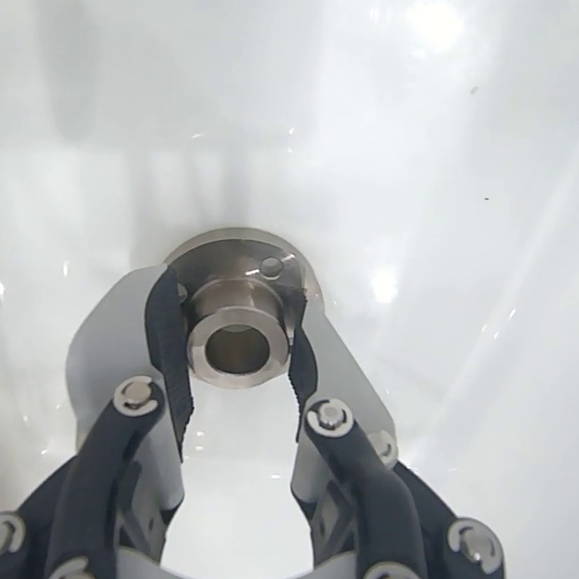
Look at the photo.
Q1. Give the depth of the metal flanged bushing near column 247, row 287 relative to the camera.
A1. 4.7 in, roughly.

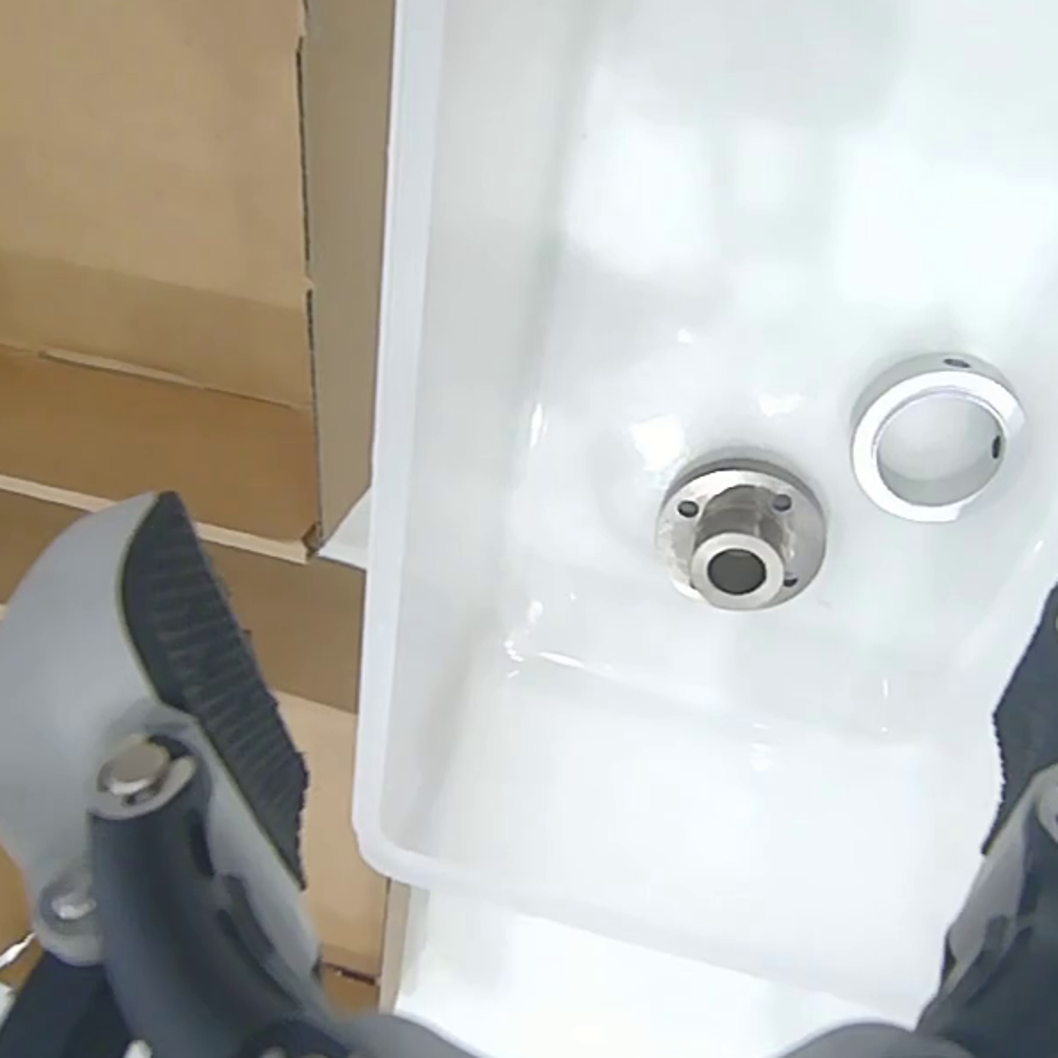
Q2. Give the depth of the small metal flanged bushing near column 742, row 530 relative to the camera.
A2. 10.6 in, roughly.

